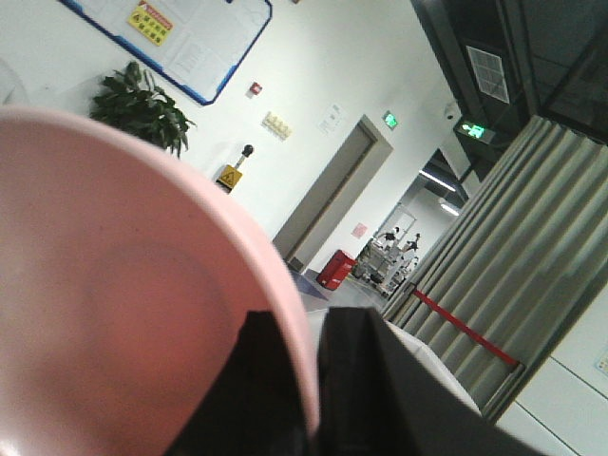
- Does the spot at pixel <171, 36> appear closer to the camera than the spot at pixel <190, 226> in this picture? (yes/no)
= No.
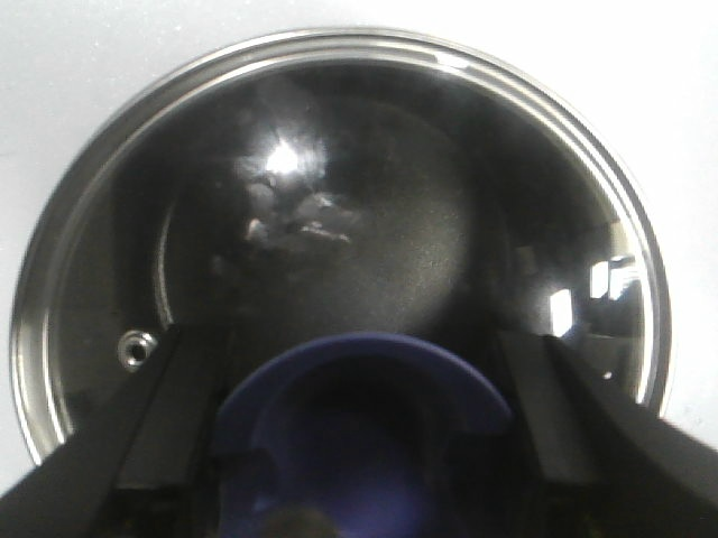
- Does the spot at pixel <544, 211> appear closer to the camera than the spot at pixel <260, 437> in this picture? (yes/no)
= No.
